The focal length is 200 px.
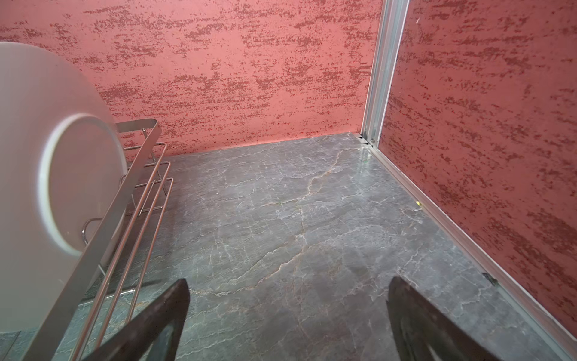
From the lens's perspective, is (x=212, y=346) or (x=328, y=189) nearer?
(x=212, y=346)

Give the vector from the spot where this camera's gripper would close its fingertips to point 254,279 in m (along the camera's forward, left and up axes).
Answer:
(0.123, 0.032, -0.054)

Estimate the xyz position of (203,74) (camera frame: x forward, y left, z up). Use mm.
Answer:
(387, 156, 180)

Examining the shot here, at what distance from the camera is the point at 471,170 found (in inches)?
11.22

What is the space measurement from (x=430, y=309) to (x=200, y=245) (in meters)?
0.245

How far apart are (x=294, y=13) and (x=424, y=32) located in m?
0.219

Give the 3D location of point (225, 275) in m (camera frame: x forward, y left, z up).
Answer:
(0.223, 0.065, -0.103)

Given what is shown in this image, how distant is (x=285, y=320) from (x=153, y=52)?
0.435 meters

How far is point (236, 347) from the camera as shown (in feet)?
0.567

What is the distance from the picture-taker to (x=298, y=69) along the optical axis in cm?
41.2

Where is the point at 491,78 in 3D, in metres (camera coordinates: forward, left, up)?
(0.248, -0.253, 0.111)

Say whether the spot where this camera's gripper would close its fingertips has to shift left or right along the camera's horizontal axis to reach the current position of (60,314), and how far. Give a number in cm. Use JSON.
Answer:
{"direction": "left", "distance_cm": 11.9}

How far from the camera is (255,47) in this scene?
37.8cm

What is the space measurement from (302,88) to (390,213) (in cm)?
29.2

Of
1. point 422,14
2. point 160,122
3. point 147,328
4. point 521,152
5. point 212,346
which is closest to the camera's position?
point 147,328

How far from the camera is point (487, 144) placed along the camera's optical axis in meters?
0.261

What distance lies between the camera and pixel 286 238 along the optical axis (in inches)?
10.13

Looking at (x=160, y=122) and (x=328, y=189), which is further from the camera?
(x=160, y=122)

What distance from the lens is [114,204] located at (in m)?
0.159

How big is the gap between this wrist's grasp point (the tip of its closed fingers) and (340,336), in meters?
0.123

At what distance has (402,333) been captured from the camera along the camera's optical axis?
0.262 feet

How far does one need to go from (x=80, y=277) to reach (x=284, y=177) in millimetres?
267

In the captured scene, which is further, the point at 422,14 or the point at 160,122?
the point at 160,122

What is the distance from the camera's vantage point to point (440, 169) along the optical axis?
1.111ft

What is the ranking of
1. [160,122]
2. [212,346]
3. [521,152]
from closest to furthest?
[212,346], [521,152], [160,122]

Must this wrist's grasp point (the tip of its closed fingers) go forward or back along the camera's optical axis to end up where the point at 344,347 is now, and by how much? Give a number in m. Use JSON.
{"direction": "forward", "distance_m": 0.074}

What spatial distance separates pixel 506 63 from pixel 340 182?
0.233 meters
